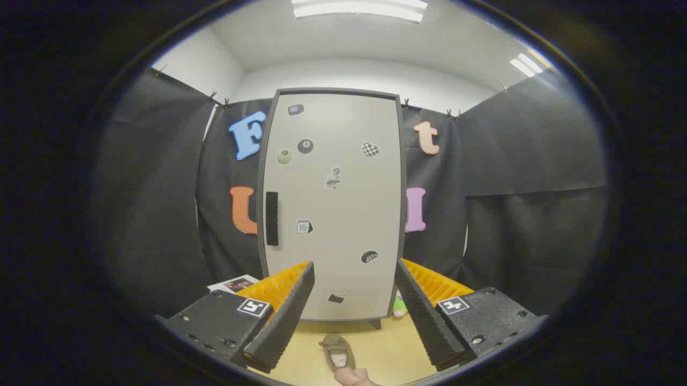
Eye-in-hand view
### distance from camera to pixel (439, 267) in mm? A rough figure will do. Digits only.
947

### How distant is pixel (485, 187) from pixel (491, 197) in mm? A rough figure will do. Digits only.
72

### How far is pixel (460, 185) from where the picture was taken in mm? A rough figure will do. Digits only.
937

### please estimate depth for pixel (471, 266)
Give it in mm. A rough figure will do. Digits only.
801

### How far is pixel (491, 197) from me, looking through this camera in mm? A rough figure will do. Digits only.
707

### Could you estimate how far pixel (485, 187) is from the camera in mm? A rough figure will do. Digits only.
732

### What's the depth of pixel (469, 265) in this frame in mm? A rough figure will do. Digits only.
816

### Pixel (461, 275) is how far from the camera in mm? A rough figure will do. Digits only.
863

